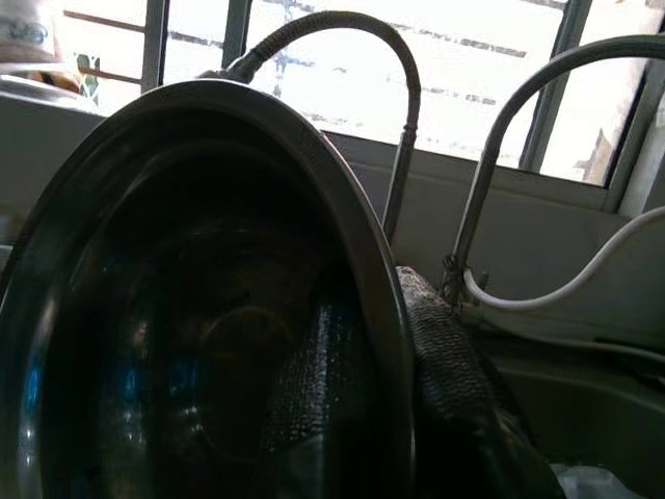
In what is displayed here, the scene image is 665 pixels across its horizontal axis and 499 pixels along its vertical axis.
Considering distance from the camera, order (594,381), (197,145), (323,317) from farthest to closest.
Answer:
(594,381)
(197,145)
(323,317)

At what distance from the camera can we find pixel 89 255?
141 mm

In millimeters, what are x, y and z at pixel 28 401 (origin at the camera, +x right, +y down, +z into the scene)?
(-96, 49, 132)

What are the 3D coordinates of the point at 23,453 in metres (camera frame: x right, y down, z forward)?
(-0.093, 0.063, 0.126)

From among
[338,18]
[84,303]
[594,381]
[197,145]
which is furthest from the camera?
[594,381]

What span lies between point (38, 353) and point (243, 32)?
1.769 ft

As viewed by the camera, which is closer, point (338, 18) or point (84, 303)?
point (84, 303)

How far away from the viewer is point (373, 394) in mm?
61

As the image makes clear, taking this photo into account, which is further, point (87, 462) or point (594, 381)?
point (594, 381)

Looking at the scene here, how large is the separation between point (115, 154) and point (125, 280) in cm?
4.6

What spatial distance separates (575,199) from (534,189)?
0.206ft

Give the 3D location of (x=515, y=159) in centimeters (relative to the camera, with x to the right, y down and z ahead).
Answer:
(28.5, -13.3, 65.6)

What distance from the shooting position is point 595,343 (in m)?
0.538

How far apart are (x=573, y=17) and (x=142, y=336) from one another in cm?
75.7

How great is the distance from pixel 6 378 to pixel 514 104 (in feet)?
1.264

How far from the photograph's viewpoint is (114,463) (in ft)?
0.458

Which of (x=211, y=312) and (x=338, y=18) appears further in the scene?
(x=338, y=18)

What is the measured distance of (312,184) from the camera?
0.242 feet

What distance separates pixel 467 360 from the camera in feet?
0.201

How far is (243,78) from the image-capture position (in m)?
0.286

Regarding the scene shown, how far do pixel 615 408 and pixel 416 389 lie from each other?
55.0 cm

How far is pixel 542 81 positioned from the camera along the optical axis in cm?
35.0

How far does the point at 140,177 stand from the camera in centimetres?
13.2
